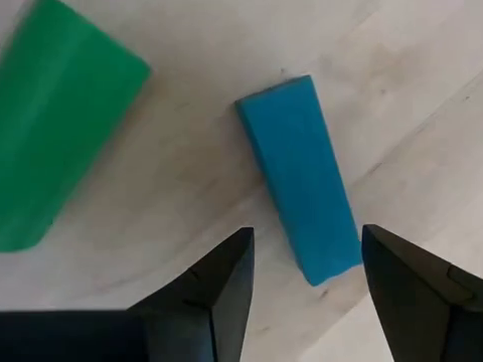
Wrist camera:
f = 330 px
The small teal-blue bar at (300, 174) has a width of 2.5 cm.
The distance from the camera to the green cylinder at (34, 142) is 7.9 cm.
The longest visible dimension of the small teal-blue bar at (300, 174) is 7.2 cm.
The small teal-blue bar at (300, 174) sits 11.2 cm from the camera.
